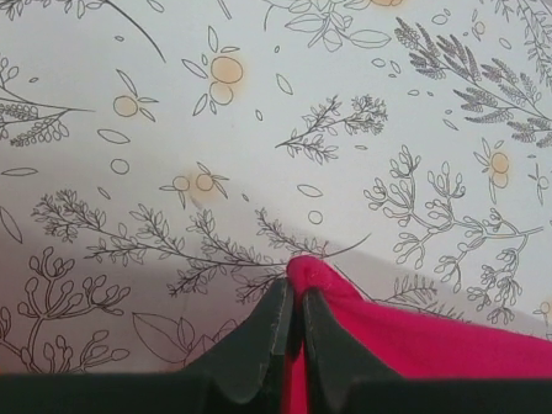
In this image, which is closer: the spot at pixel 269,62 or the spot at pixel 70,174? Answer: The nearer one is the spot at pixel 70,174.
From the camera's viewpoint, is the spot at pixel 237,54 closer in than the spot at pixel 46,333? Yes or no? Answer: No
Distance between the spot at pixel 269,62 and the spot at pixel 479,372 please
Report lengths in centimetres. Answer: roughly 16.1 cm
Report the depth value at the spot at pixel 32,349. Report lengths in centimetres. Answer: The depth is 16.8 cm.
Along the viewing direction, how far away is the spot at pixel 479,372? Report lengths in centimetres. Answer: 20.3 cm or so.
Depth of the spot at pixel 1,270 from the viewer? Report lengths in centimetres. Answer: The depth is 16.8 cm.
